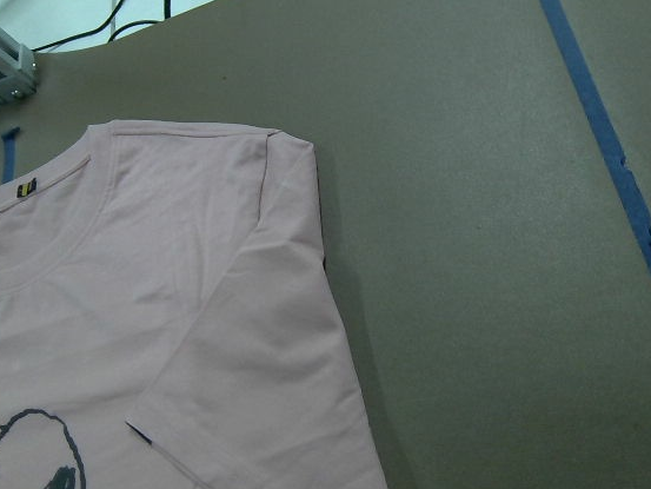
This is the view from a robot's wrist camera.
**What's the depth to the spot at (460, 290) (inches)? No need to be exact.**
Approximately 11 in

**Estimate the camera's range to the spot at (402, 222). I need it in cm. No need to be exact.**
Approximately 30 cm

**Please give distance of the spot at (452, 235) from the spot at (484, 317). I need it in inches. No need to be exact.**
Approximately 2 in

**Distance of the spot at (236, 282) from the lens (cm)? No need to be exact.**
Approximately 32 cm

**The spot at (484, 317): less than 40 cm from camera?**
Yes

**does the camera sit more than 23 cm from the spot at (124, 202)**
Yes

